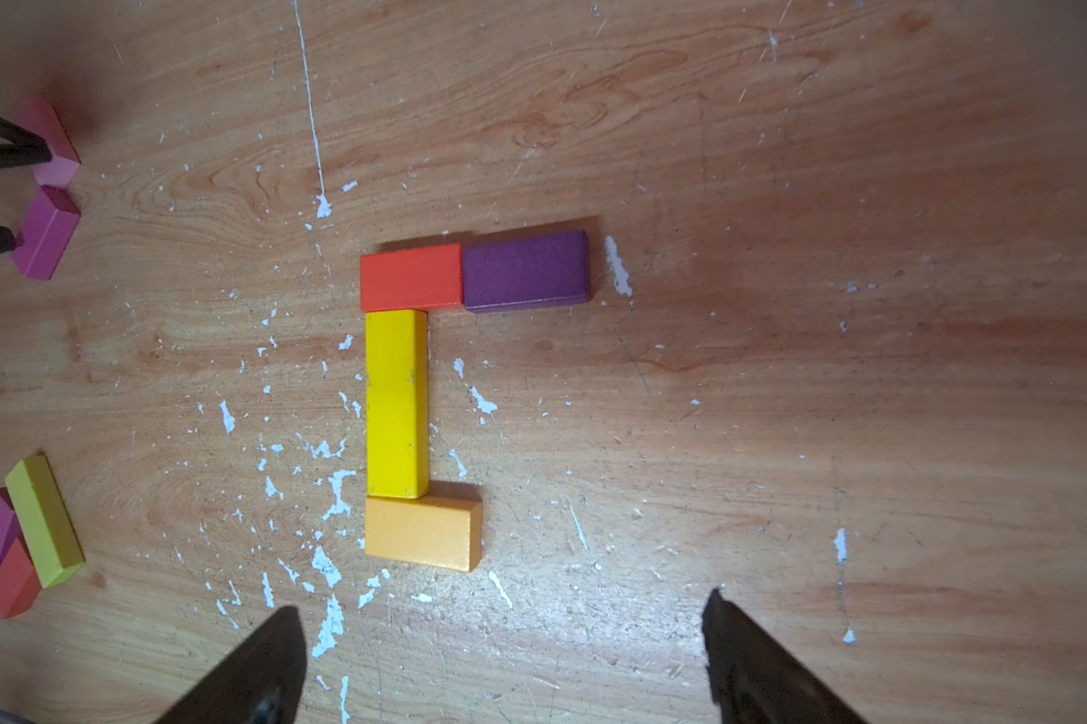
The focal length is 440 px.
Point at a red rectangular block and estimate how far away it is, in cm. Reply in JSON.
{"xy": [412, 278], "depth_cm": 22.2}
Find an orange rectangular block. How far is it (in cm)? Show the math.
Location: (423, 533)
Endpoints: (364, 523), (481, 537)
Size in the image = sqrt((481 - 364)^2 + (537 - 523)^2) = 118 px
Real size ≈ 6.4 cm
Depth = focal length * real size / size in the image = 440 * 6.4 / 118 = 23.9 cm
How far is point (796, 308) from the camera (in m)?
0.179
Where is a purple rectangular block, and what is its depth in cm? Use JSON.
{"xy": [525, 269], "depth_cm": 20.3}
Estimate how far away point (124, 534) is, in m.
0.313
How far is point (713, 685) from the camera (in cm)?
9.4
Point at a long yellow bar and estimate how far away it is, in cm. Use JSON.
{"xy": [395, 402], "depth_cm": 22.6}
